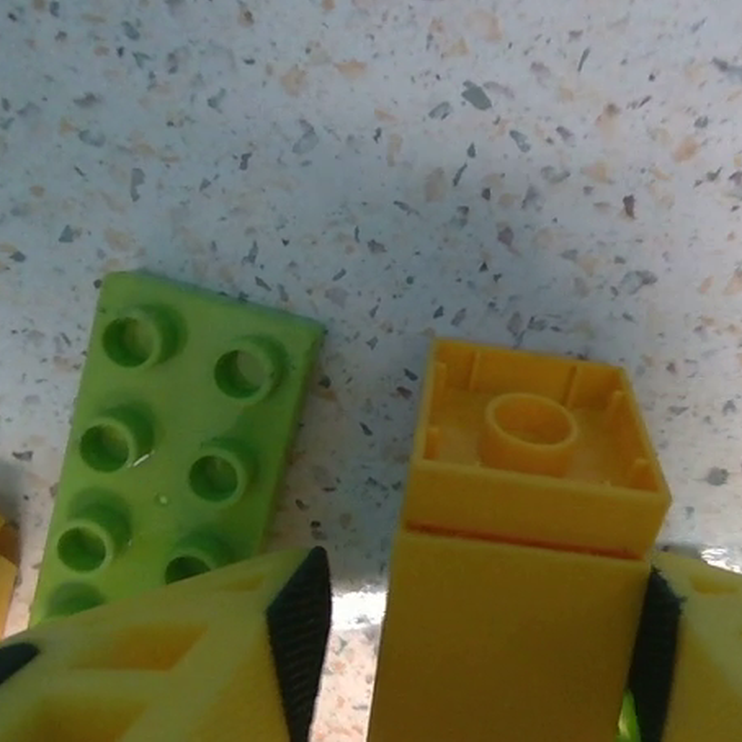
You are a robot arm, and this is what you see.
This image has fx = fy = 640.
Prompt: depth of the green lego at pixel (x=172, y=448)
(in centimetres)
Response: 9.5 cm

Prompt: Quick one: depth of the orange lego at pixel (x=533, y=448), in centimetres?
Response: 7.7 cm

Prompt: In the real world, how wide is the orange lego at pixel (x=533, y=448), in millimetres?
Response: 30 mm

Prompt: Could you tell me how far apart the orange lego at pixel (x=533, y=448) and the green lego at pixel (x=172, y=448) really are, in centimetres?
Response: 5.6 cm

